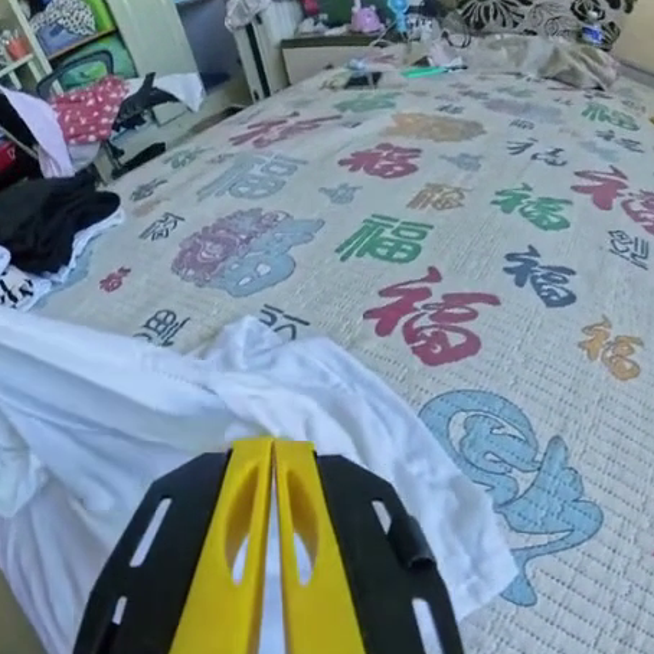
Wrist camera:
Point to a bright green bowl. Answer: can't see any bright green bowl
